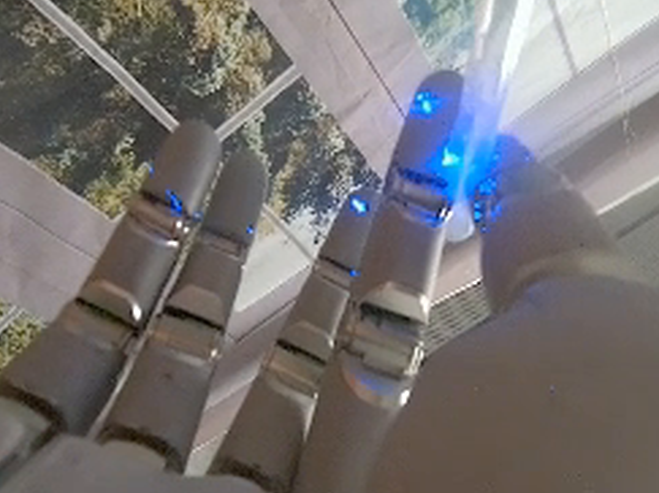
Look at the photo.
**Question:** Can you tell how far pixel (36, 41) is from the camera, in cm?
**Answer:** 48.3

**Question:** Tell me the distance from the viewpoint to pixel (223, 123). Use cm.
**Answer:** 57.2

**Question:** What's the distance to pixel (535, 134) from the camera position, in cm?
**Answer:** 67.4

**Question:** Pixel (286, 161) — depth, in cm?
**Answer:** 61.8

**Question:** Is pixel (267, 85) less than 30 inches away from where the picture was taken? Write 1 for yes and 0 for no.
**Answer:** 1

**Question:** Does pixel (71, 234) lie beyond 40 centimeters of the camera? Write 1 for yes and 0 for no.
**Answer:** 1

